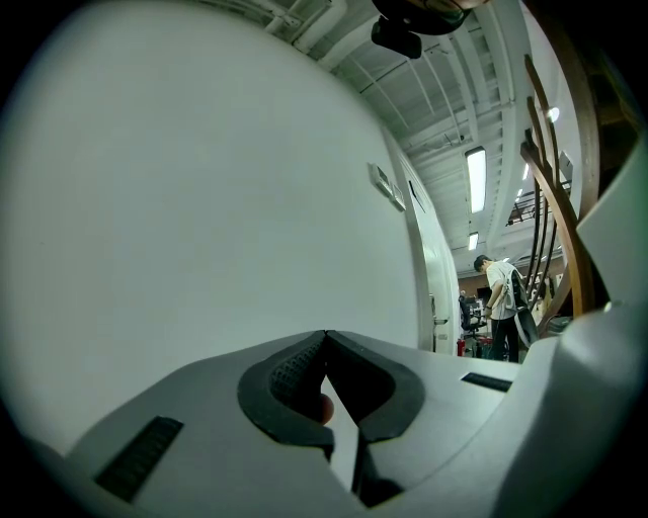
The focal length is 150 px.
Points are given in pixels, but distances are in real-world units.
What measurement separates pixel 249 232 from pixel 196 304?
0.082 metres

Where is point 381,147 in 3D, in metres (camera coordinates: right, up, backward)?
(0.264, 0.529, -0.607)

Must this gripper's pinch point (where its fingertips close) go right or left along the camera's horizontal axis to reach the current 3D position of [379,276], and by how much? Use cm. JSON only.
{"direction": "right", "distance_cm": 10.4}

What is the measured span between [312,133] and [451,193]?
9.356ft

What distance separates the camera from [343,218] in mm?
261

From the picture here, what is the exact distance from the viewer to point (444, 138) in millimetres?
1030

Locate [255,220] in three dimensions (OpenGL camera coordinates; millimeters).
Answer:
(-74, 41, -151)

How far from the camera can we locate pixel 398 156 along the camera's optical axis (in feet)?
2.275

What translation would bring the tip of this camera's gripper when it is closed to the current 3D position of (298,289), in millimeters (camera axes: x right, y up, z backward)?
(-39, 18, -60)

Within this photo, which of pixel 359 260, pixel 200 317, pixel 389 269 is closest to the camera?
pixel 200 317

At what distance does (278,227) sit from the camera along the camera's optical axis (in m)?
0.170

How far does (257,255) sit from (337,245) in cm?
12.6

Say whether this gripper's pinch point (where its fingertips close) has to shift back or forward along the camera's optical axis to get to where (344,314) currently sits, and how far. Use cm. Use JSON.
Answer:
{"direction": "forward", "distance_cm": 10.4}

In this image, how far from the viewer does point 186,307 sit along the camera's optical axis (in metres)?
0.094

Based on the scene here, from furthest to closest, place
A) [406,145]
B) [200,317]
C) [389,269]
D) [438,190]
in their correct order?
[438,190]
[406,145]
[389,269]
[200,317]

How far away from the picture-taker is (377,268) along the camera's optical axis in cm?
30.9

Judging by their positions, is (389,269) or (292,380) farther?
(389,269)

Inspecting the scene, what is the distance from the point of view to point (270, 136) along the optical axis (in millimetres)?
184

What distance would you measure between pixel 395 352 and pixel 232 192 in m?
0.191

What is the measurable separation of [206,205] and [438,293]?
1.190 metres

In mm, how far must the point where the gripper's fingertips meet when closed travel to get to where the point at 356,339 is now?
25

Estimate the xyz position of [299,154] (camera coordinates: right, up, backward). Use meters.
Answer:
(-0.042, 0.169, -0.218)

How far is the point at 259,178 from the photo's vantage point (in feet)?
0.533

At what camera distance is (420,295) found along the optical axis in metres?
0.504

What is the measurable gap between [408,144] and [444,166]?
3.266ft

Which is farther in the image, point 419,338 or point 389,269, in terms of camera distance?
point 419,338

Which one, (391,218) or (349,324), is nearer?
(349,324)
